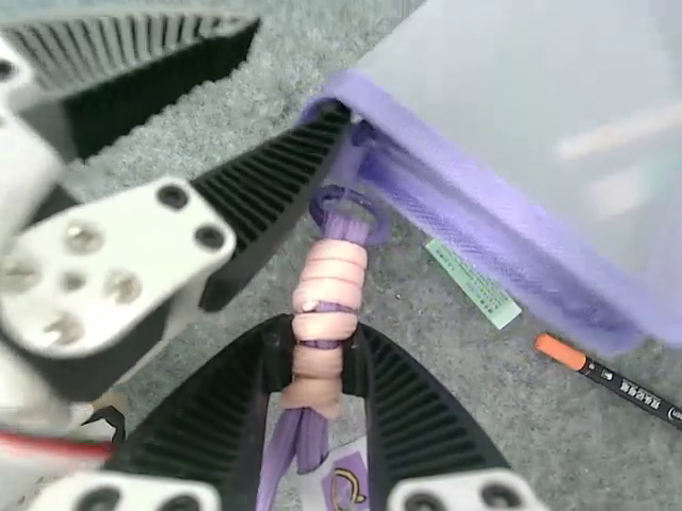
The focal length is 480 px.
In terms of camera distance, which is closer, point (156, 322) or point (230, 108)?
point (156, 322)

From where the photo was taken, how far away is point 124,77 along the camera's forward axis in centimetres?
11.3

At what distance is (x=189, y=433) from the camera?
0.086 metres

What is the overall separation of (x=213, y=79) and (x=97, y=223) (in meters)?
0.072

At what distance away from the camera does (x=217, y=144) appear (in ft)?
0.870

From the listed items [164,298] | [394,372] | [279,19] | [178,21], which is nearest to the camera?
[164,298]

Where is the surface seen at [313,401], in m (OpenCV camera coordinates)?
(-0.010, 0.037, 0.121)

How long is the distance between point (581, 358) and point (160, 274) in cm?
24.2

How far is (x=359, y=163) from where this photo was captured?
15.2 cm

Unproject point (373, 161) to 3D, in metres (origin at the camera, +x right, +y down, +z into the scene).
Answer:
(0.007, -0.031, 0.154)

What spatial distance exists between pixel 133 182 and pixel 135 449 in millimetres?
218

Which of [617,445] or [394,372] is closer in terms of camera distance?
[394,372]

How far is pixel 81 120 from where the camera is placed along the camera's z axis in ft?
0.369

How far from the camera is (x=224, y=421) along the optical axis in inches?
3.59

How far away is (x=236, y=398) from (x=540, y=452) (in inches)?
9.33

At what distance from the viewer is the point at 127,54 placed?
0.117 meters

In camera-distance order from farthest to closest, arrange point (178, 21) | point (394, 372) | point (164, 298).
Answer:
point (178, 21) > point (394, 372) > point (164, 298)

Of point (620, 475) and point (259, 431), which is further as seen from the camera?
point (620, 475)

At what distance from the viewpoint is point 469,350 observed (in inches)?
10.67

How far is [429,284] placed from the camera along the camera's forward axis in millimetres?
268

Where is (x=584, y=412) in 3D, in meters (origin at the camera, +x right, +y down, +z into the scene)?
(0.132, 0.089, 0.274)

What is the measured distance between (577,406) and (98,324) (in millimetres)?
269
